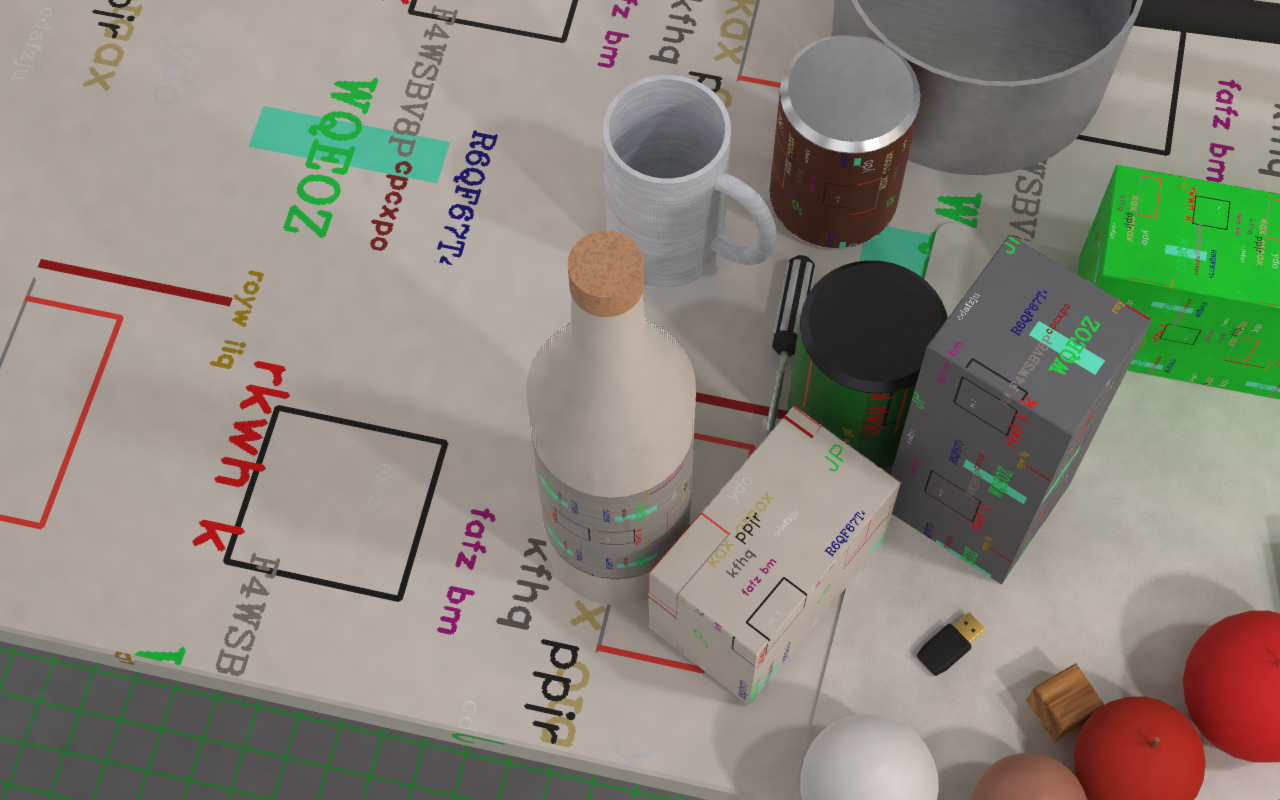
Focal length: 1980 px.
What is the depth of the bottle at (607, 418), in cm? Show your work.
Real size ≈ 7.3 cm
Opposite edges: (529, 418), (694, 418)
Size in pixels = 694 − 529 = 165 px
Distance from the camera = focal length × real size ÷ size in pixels = 1980 × 7.3 ÷ 165 = 87.6 cm
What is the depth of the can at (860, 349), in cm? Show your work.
Real size ≈ 9.2 cm
Opposite edges: (830, 431), (893, 263)
Size in pixels = √((893 − 830)² + (431 − 263)²) = 179 px
Distance from the camera = focal length × real size ÷ size in pixels = 1980 × 9.2 ÷ 179 = 101.8 cm
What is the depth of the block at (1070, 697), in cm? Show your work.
Real size ≈ 3.1 cm
Opposite edges: (1039, 719), (1090, 685)
Size in pixels = √((1090 − 1039)² + (719 − 685)²) = 61 px
Distance from the camera = focal length × real size ÷ size in pixels = 1980 × 3.1 ÷ 61 = 100.6 cm
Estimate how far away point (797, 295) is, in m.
1.095
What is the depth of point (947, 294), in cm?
111.0
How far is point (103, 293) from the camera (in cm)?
111.6
